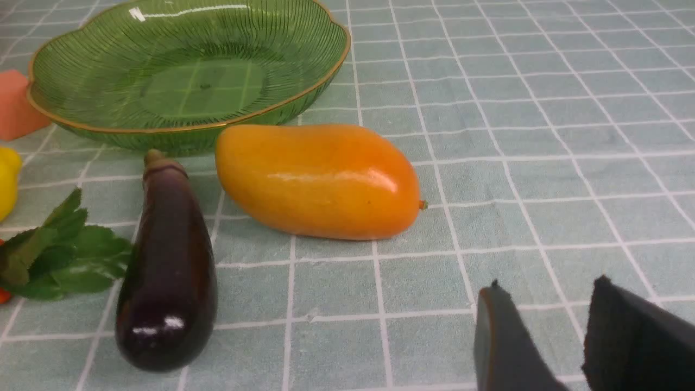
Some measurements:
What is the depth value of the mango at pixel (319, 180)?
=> About 10.0 in from the camera.
